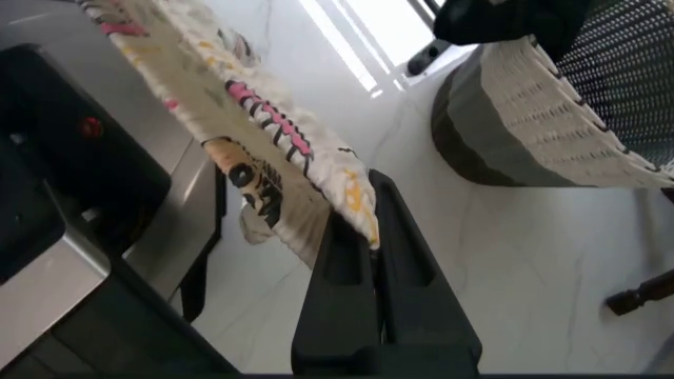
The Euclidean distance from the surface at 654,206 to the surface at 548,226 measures 36.3 centimetres.
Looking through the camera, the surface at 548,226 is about 91.8 centimetres away.
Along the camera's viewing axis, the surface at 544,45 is 40.9 centimetres out.
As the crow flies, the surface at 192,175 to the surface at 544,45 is 50.2 centimetres.
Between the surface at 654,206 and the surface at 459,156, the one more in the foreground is the surface at 459,156.
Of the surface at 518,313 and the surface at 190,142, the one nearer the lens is the surface at 190,142.
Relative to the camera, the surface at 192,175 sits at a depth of 50.5 centimetres.
